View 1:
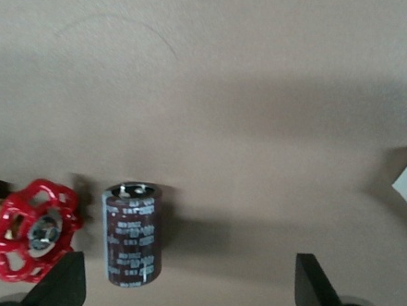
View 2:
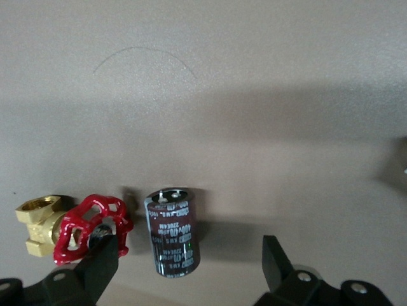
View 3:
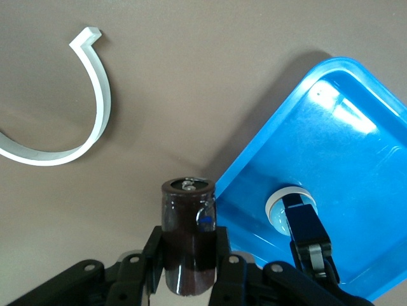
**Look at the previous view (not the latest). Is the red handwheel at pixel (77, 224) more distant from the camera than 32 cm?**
nope

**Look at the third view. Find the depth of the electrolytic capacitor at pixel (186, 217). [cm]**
12.7 cm

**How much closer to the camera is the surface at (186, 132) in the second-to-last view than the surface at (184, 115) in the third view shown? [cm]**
13.5 cm

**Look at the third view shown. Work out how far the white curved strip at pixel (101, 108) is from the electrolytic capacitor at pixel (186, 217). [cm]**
18.2 cm

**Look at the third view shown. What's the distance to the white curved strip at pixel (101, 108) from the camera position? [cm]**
25.7 cm

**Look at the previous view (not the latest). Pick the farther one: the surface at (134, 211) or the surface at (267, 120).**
the surface at (134, 211)

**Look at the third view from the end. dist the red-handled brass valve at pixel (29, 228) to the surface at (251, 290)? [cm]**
12.2 cm

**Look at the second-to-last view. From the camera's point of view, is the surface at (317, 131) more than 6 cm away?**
yep

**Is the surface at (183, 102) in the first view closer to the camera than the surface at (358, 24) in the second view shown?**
nope

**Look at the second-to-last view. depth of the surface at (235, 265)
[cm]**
16.8 cm

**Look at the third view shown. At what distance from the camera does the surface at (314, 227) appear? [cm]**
24.0 cm

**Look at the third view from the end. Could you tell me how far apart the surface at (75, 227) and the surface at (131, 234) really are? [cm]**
4.0 cm

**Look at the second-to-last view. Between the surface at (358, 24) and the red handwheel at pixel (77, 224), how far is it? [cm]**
17.8 cm

